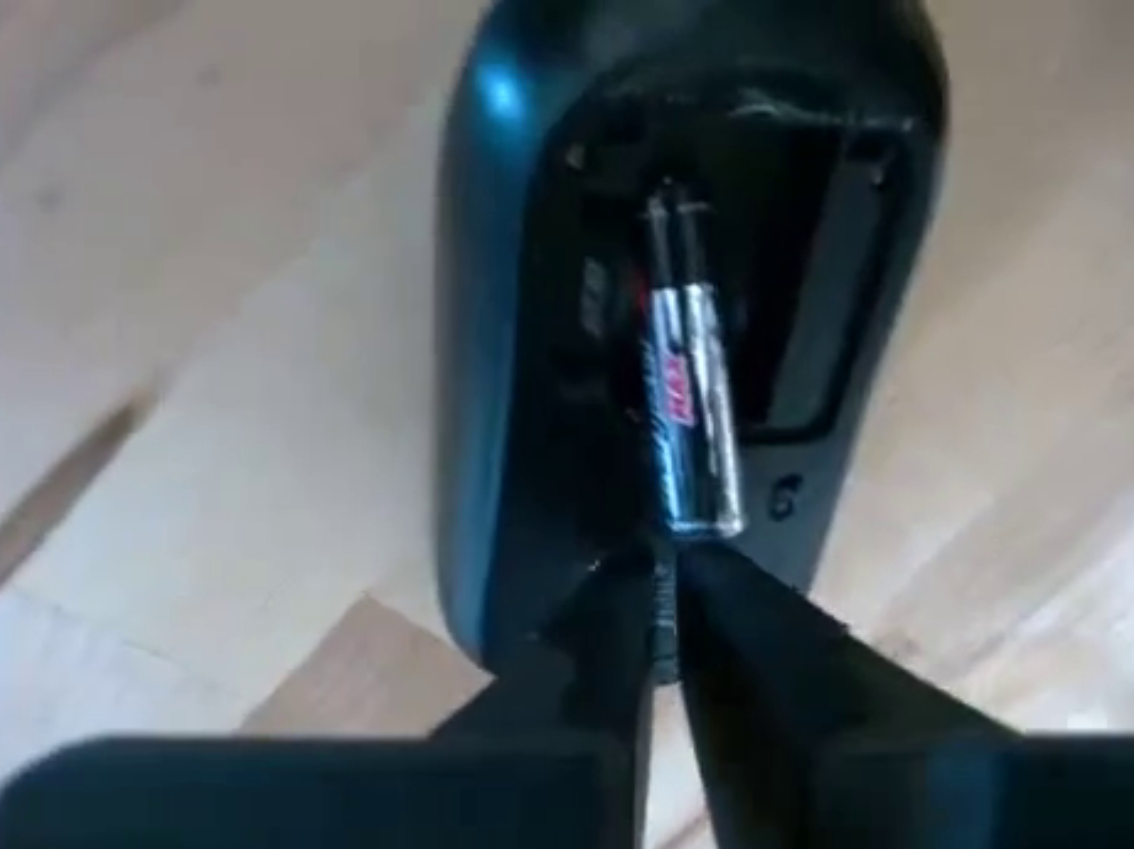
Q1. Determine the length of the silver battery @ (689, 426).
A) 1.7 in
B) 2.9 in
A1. A) 1.7 in

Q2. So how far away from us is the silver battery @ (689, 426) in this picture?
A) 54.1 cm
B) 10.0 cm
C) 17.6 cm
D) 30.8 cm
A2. B) 10.0 cm

